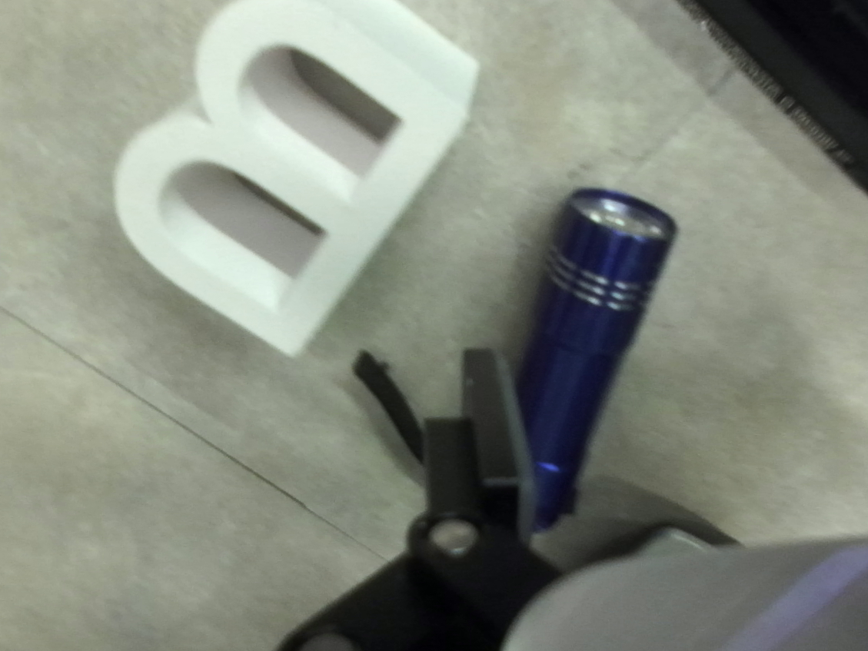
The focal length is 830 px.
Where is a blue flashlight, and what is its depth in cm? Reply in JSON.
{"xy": [588, 336], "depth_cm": 18.8}
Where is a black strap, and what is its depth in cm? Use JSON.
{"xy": [388, 395], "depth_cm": 22.1}
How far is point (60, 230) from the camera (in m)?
0.21
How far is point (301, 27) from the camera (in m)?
0.14
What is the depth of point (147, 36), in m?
0.18
